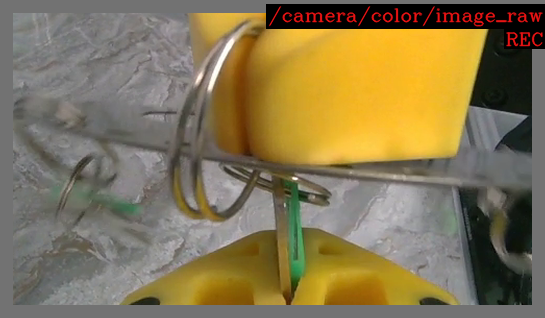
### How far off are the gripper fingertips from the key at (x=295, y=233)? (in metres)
0.023

